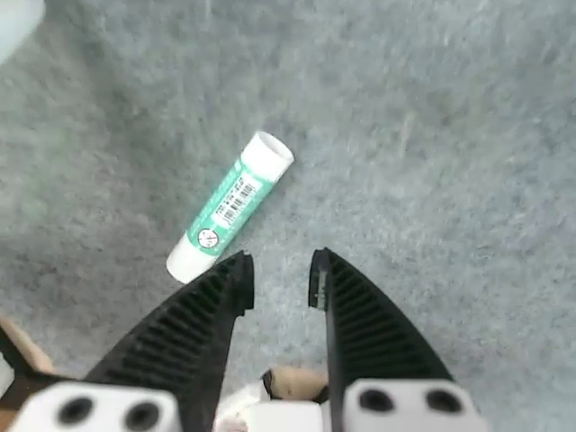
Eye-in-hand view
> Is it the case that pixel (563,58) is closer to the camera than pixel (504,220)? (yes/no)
yes
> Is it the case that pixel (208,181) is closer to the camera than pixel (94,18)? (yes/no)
no
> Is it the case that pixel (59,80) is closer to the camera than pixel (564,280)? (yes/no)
yes
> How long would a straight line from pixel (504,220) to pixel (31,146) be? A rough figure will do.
221 mm
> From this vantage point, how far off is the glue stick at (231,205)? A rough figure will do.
179 mm
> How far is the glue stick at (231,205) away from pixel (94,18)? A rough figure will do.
91 mm
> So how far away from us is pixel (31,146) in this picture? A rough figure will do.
186 mm
